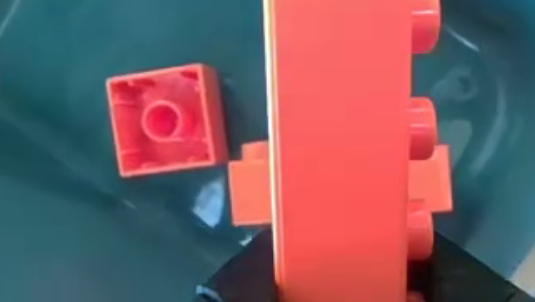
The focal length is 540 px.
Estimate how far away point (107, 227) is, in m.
0.188
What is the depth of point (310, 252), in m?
0.081
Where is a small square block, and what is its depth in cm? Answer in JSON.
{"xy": [164, 102], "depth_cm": 17.1}
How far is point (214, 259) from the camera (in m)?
0.196
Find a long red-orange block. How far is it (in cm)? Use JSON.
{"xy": [345, 179], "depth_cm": 8.0}
